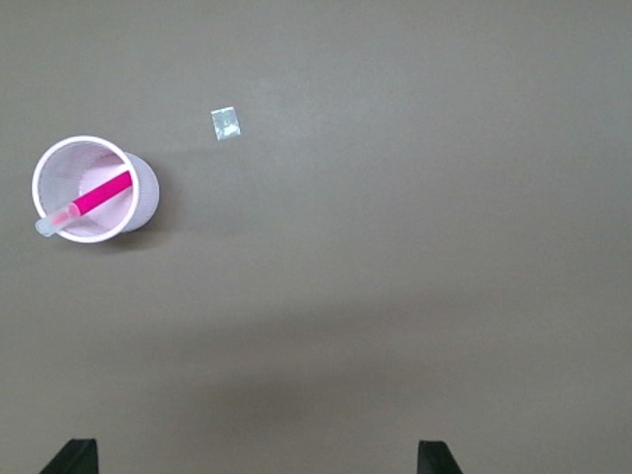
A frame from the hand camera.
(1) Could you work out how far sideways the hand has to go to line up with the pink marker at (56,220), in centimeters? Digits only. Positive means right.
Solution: -18.9
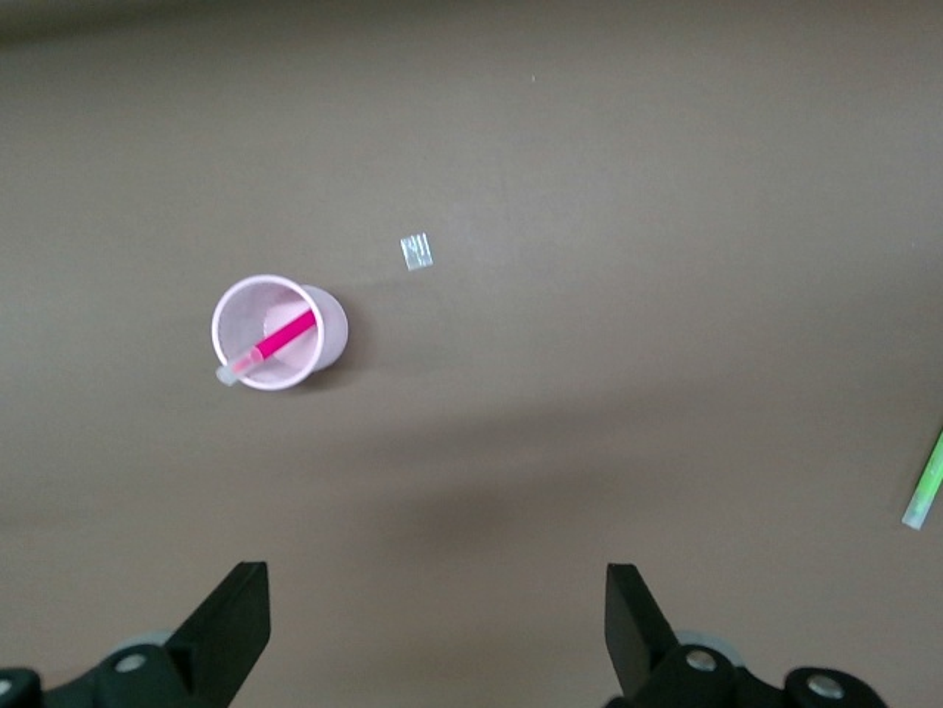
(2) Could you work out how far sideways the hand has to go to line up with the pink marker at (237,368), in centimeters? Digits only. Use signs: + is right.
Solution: -17.7
